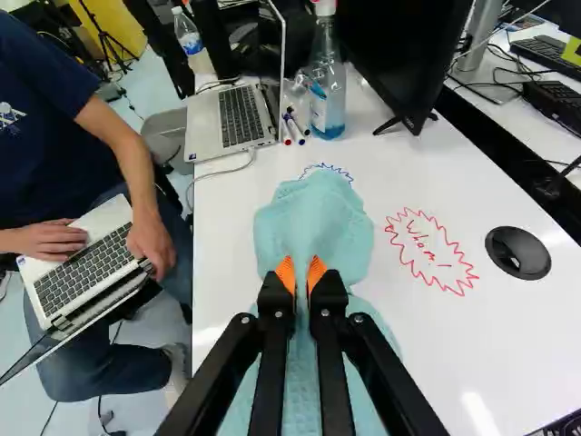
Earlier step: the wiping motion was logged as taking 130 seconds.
Depth to the surface at (x=310, y=209), please. Report lengths in millimeters. Answer: 209 mm
Is the open laptop near (x=232, y=116) more than 1000 mm from where the picture was taken? Answer: No
I'd like to know the distance between the round black disc near (x=517, y=253) and the light green towel near (x=313, y=213). Report lengths in millimeters. Answer: 342 mm
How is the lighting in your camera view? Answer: Bright, with some glare
Say whether the spray bottle near (x=329, y=95) sits closer to the lens than the red scribble near (x=429, y=252) does. Answer: No
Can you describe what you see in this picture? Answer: My black gripper with orange tips is over a light teal cloth on a white table with marker drawings, near bottles, pens and a laptop, while a person sits at the left with another laptop.
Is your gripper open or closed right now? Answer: Closed or nearly closed
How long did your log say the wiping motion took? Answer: 130 seconds
